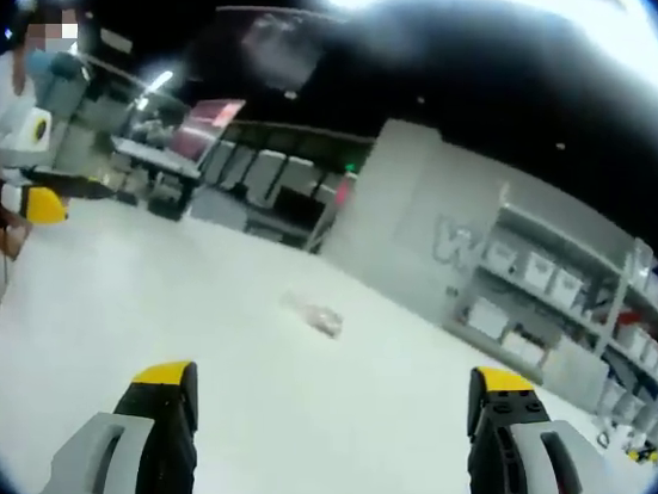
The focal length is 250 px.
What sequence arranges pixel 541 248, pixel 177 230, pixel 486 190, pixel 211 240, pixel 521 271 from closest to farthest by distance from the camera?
1. pixel 177 230
2. pixel 211 240
3. pixel 521 271
4. pixel 541 248
5. pixel 486 190

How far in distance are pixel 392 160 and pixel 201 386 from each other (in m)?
3.62

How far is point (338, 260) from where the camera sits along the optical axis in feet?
11.33

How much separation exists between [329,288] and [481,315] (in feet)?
7.23

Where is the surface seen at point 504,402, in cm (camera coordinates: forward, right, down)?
(6.1, 6.2, 5.5)

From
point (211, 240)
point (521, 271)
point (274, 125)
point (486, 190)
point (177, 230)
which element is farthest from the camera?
point (274, 125)

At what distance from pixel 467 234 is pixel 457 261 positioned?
37.4cm

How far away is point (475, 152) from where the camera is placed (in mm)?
2935

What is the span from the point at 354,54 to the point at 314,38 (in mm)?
2680

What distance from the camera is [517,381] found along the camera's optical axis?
71 mm

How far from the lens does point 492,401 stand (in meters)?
0.06

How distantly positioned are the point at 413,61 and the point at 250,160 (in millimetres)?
3721

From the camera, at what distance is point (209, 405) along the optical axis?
15.3 centimetres

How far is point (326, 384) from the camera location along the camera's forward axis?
0.27m

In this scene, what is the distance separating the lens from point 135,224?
1.298ft

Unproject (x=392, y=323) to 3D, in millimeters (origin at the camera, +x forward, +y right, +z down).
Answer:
(704, 186, 225)

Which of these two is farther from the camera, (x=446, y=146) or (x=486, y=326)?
(x=446, y=146)

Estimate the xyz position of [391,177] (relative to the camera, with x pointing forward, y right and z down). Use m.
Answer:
(3.337, 0.856, -0.964)

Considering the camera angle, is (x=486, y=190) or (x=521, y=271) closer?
(x=521, y=271)

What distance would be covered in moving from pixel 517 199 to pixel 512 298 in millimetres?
1267

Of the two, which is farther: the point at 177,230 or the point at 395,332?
the point at 395,332

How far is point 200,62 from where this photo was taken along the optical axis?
62.7 cm

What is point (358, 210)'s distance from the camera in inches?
136.21
